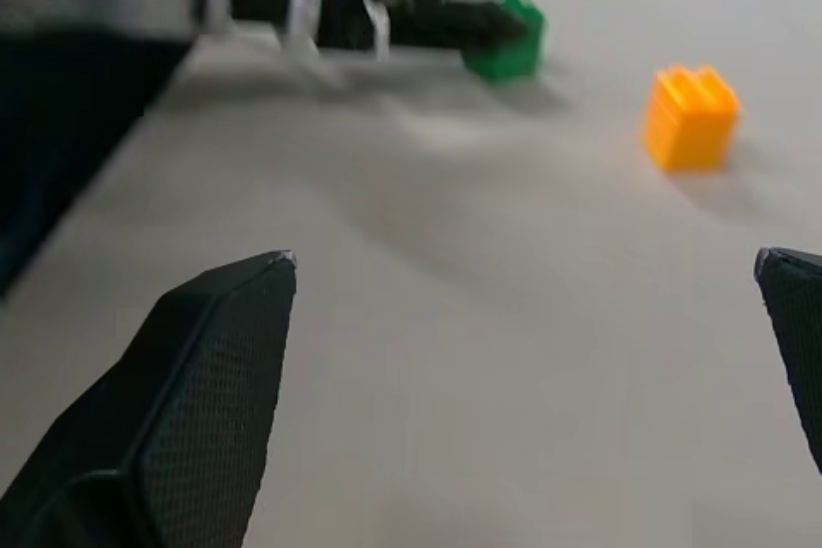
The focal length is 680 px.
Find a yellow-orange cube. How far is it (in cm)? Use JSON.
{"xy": [696, 105], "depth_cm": 32.7}
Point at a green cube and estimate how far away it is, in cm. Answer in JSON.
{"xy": [516, 60], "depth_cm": 39.6}
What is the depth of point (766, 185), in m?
0.347
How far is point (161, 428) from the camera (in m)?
0.060
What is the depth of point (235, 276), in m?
0.084
